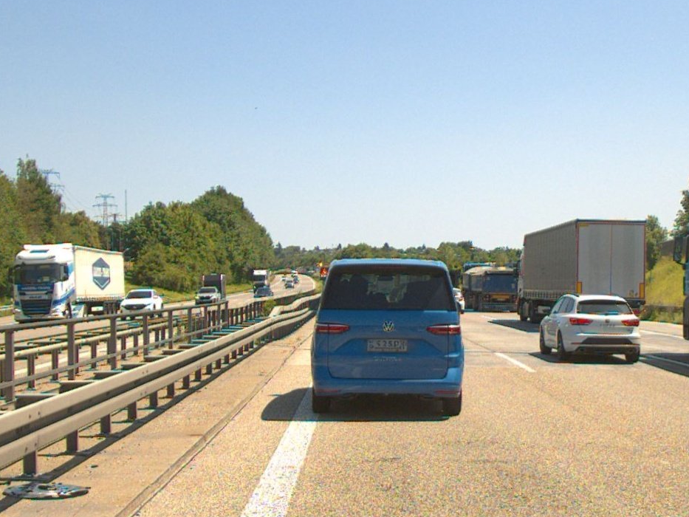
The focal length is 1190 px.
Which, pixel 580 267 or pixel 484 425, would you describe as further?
pixel 580 267

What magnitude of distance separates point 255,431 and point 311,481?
3.45 meters

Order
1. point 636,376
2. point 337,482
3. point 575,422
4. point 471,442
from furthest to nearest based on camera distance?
point 636,376 → point 575,422 → point 471,442 → point 337,482

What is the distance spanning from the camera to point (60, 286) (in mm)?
62202

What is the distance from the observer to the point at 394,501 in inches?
341

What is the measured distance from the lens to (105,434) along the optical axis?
1166 cm

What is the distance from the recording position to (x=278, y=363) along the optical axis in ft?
74.3

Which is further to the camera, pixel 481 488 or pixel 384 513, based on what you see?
pixel 481 488

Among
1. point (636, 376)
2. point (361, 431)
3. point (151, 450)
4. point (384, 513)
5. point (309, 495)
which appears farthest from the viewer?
point (636, 376)

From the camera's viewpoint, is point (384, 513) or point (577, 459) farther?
point (577, 459)

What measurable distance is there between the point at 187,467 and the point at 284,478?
3.34ft

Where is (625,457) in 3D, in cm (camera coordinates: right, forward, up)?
(260, 1088, -175)

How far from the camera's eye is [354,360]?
13925mm

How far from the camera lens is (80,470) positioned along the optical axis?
9.50 metres

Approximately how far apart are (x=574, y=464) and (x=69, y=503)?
454 centimetres

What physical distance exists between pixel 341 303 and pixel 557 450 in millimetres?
3617

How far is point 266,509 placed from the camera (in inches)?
329

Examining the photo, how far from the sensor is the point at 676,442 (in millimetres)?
12176

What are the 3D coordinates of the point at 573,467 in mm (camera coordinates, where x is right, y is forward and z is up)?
(2003, 10313, -1743)

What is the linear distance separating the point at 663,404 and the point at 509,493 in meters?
7.95

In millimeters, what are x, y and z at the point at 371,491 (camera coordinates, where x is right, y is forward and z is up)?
(208, 9053, -1693)

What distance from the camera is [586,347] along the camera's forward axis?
81.7 feet

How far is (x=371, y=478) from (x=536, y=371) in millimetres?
12909
